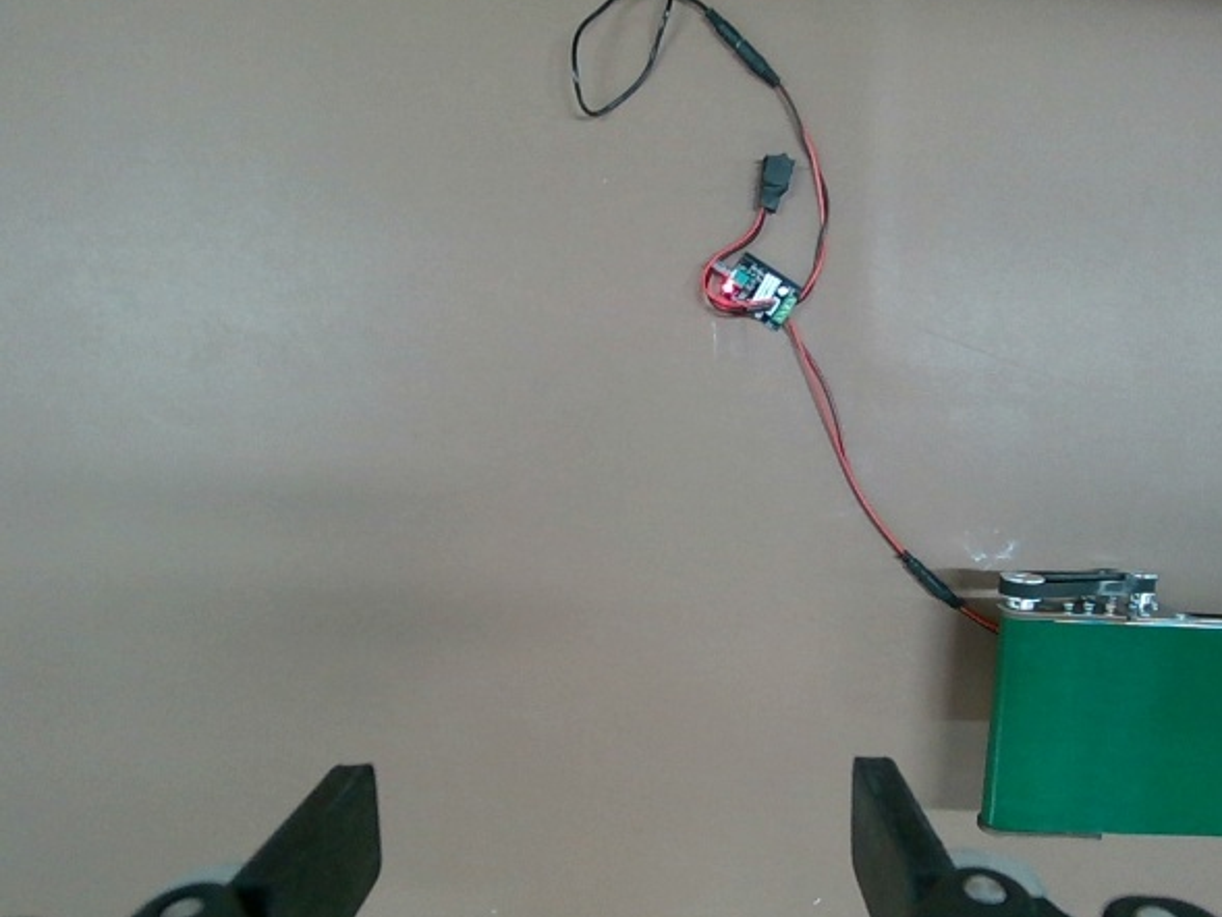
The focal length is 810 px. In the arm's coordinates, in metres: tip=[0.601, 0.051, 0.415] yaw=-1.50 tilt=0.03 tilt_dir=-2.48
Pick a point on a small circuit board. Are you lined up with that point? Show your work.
Small circuit board: pixel (752, 289)
Going straight down, the gripper lands at: (645, 494)
Error right in the picture ≈ 0.077 m
Error up in the picture ≈ 0.144 m
Picture right, in the arm's axes = (cos(yaw), sin(yaw)) = (cos(-1.50), sin(-1.50)) = (0.071, -0.997)
Picture up, in the arm's axes = (-sin(yaw), cos(yaw)) = (0.997, 0.071)
Move = error right * picture right + error up * picture up = 0.077 * (0.071, -0.997) + 0.144 * (0.997, 0.071) = (0.149, -0.067) m
Goal = tip + move = (0.601, 0.051) + (0.149, -0.067) = (0.750, -0.016) m
Distance to move = sqrt(0.149^2 + (-0.067)^2) = 0.163 m
Lined up (within 0.02 m)? 0.163 >= 0.02, so no
